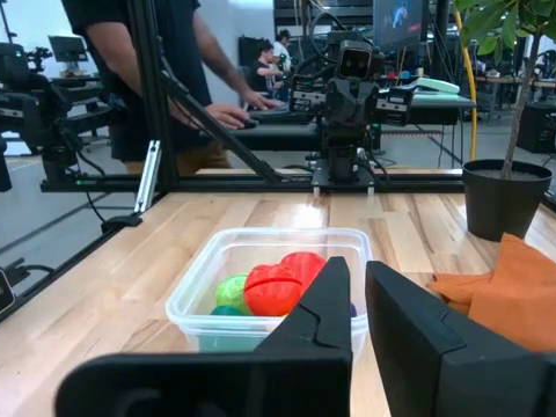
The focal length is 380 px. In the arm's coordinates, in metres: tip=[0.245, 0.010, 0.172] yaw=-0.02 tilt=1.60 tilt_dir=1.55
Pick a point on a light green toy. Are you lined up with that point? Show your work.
Light green toy: at (229, 293)
Going straight down, the gripper lands: below the image
Offset right in the image: about -0.093 m
Offset up in the image: about 0.212 m
Image right, in the arm's axes = (cos(yaw), sin(yaw)) = (cos(-0.02), sin(-0.02)) = (1.000, -0.020)
Image up, in the arm's axes = (-sin(yaw), cos(yaw)) = (0.020, 1.000)
Move = offset right * image right + offset up * image up = -0.093 * (1.000, -0.020) + 0.212 * (0.020, 1.000) = (-0.089, 0.214) m
New position = tip + move = (0.245, 0.010) + (-0.089, 0.214) = (0.156, 0.224) m
Length of the move = sqrt((-0.089)^2 + 0.214^2) = 0.232 m
Lined up (within 0.02 m)? 0.232 >= 0.02, so no
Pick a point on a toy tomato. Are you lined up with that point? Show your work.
Toy tomato: at (273, 287)
Going straight down, the gripper lands: below the image
Offset right in the image: about -0.048 m
Offset up in the image: about 0.189 m
Image right, in the arm's axes = (cos(yaw), sin(yaw)) = (cos(-0.02), sin(-0.02)) = (1.000, -0.020)
Image up, in the arm's axes = (-sin(yaw), cos(yaw)) = (0.020, 1.000)
Move = offset right * image right + offset up * image up = -0.048 * (1.000, -0.020) + 0.189 * (0.020, 1.000) = (-0.044, 0.190) m
New position = tip + move = (0.245, 0.010) + (-0.044, 0.190) = (0.201, 0.200) m
Length of the move = sqrt((-0.044)^2 + 0.190^2) = 0.195 m
Lined up (within 0.02 m)? 0.195 >= 0.02, so no
